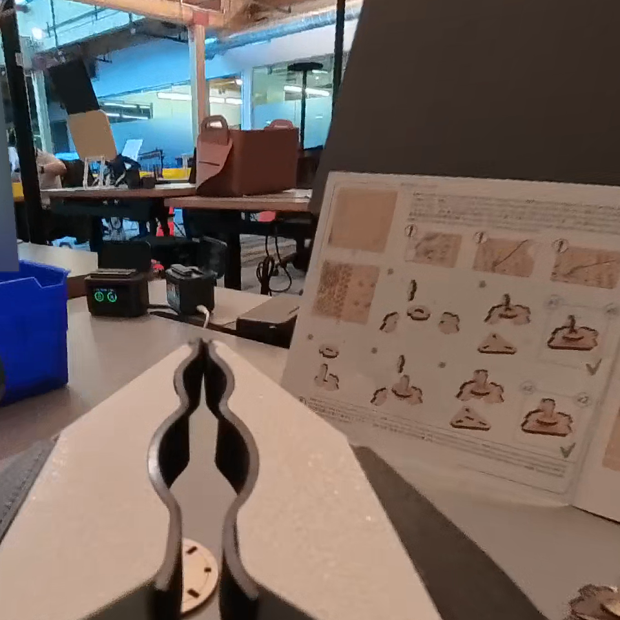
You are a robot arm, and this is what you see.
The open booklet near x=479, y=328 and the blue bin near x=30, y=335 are 32.5 centimetres apart.
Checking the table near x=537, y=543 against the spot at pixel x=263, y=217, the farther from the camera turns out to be the spot at pixel x=263, y=217.
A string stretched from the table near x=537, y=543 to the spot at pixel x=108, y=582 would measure 27.0 centimetres.
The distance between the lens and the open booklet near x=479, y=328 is 33.2 centimetres.
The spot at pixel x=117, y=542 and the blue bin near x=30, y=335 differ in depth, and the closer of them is the spot at pixel x=117, y=542.
